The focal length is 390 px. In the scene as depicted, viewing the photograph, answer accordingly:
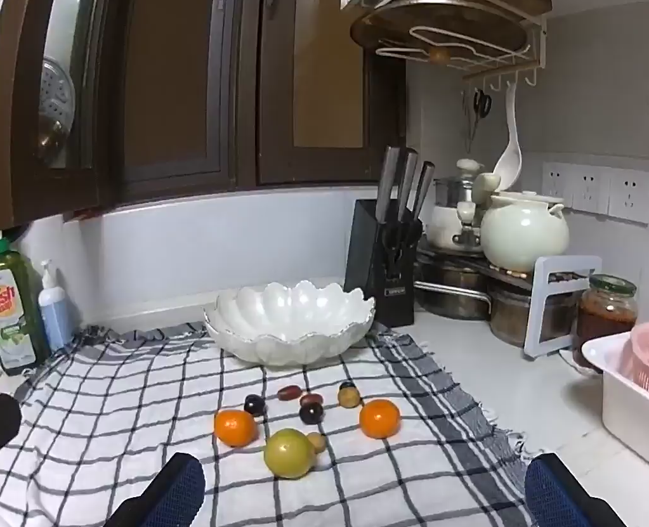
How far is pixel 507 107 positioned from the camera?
64.4 centimetres

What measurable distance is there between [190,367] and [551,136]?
31.49 inches

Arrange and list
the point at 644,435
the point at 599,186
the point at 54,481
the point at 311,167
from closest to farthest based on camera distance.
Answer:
the point at 644,435 < the point at 54,481 < the point at 599,186 < the point at 311,167

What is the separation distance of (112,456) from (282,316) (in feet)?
1.409

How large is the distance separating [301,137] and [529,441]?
0.747 meters

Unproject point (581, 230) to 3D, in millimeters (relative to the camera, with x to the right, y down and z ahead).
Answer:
(479, -84, 627)

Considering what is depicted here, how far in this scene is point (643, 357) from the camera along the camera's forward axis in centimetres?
29.9

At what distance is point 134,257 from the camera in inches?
28.28

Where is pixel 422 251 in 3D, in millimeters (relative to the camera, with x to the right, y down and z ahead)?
(199, -28, 784)

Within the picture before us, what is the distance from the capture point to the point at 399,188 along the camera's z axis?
2.100 ft

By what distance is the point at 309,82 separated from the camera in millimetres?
839

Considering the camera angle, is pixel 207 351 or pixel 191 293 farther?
pixel 191 293

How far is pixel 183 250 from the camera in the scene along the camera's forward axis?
29.53 inches

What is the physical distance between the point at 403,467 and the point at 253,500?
5.94 inches

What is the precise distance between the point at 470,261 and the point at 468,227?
76 mm

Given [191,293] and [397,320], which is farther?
[191,293]

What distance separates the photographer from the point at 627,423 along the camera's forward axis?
0.310 metres

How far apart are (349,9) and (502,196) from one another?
53.3cm

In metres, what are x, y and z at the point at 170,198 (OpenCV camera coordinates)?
(-0.320, -0.146, 0.770)

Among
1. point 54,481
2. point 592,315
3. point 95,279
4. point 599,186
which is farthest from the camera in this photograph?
point 95,279

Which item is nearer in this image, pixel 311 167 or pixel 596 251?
pixel 596 251

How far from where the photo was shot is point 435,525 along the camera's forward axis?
0.259 meters

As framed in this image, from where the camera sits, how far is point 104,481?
0.317 meters
